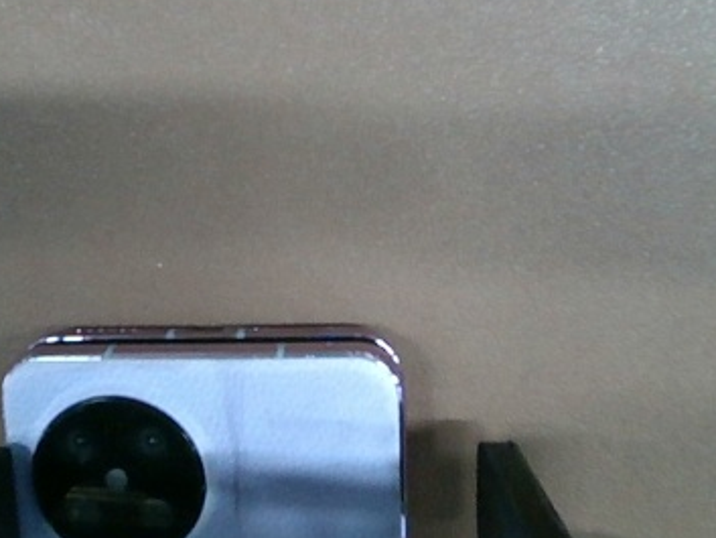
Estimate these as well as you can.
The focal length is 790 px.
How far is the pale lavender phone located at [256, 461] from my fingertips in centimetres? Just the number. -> 2.7
